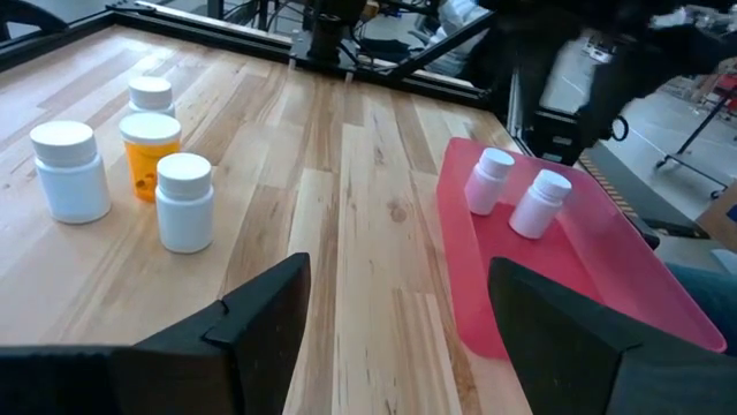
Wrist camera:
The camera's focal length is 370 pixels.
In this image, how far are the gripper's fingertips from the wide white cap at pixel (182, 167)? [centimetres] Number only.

22.1

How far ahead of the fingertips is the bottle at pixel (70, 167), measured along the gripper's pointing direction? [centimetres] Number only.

16.2

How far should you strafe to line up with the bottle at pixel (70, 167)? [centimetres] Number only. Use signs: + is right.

-22.7

